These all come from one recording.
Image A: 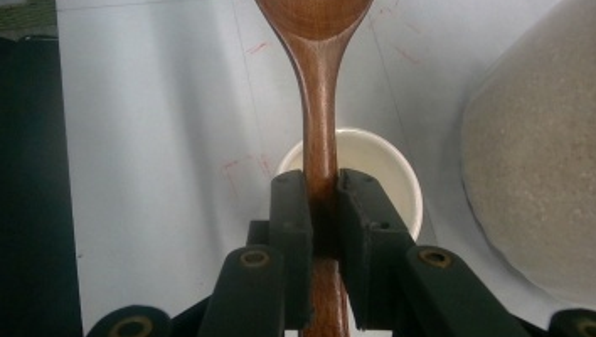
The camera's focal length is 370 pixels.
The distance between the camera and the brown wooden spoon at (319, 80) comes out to 10 centimetres.
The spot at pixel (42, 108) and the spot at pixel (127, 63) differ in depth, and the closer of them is the spot at pixel (127, 63).
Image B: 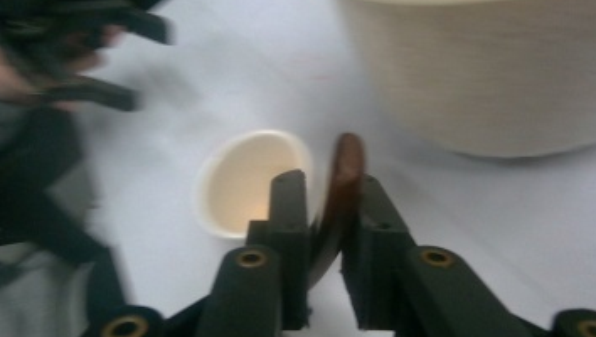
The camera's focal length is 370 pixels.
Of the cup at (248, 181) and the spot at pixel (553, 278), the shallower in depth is the spot at pixel (553, 278).
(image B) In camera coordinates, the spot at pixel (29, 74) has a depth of 27 centimetres.
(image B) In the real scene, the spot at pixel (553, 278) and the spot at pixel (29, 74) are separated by 35 centimetres, point to point.
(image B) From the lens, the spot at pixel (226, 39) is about 38 centimetres away.
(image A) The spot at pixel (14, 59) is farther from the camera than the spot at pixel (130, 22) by 6 centimetres.
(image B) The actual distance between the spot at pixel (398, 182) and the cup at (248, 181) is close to 9 centimetres.
